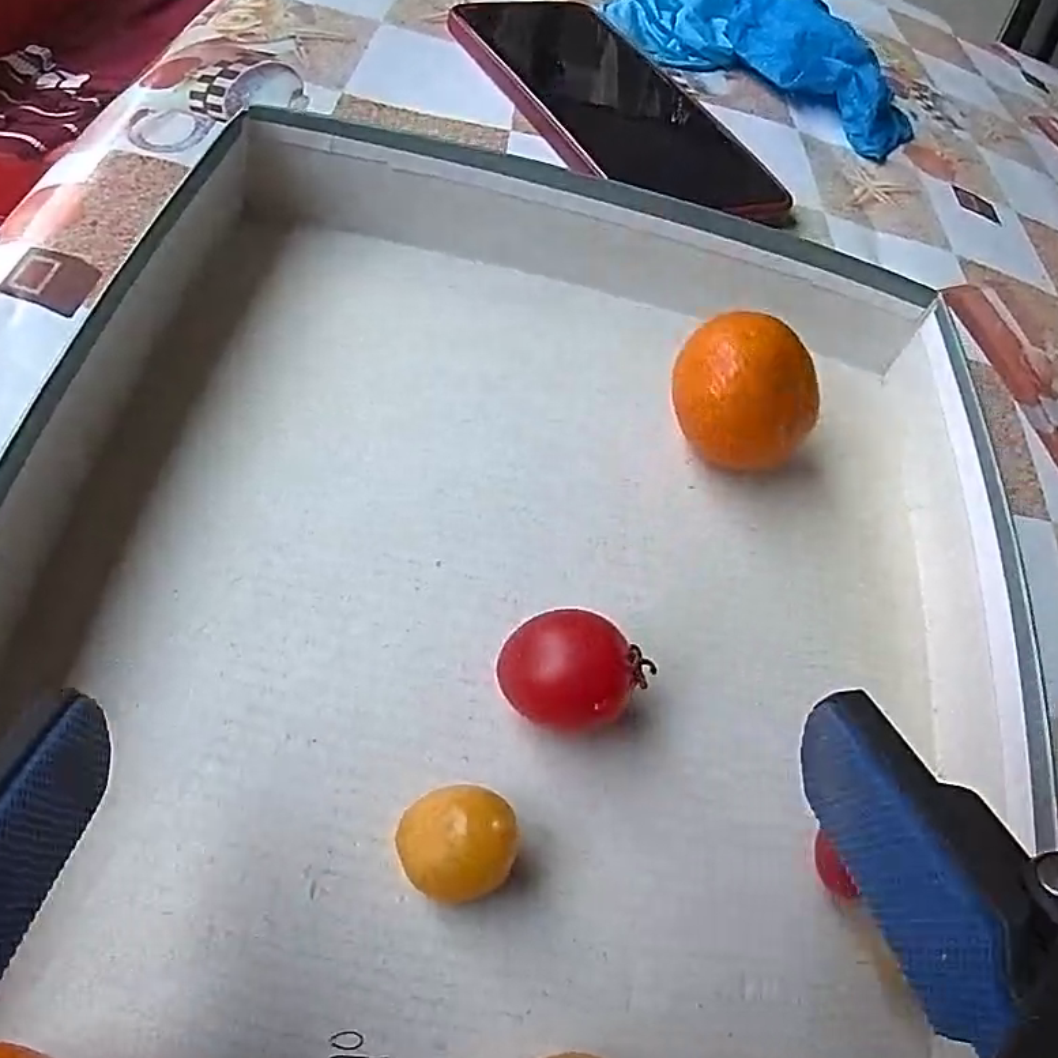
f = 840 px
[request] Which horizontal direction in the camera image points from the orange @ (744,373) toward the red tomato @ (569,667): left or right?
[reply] Left.
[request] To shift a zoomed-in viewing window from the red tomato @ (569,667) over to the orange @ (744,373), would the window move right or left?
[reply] Right.
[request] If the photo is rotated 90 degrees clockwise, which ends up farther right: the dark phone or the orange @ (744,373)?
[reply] The dark phone.
